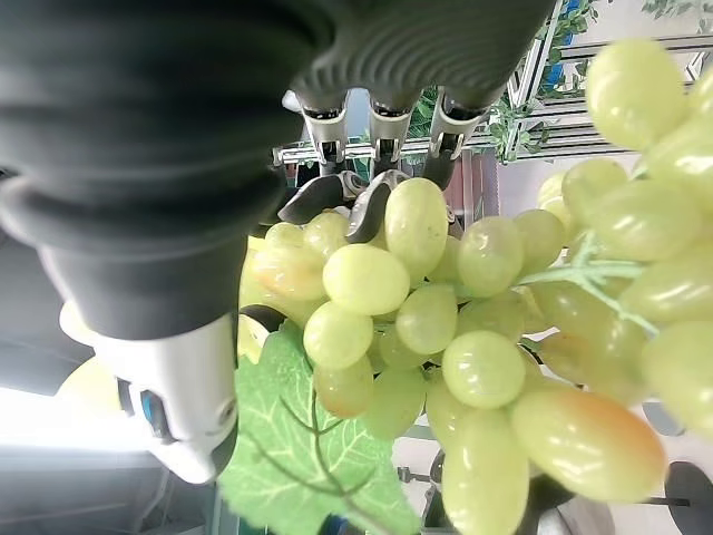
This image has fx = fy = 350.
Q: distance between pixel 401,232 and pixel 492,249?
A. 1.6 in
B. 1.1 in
B.

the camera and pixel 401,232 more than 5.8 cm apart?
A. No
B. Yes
B.

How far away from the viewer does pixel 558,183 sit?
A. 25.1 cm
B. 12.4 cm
B.

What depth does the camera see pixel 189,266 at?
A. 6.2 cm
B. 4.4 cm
A.

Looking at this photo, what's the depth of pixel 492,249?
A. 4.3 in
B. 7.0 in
A.

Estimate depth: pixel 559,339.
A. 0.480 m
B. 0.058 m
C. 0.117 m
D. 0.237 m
C.

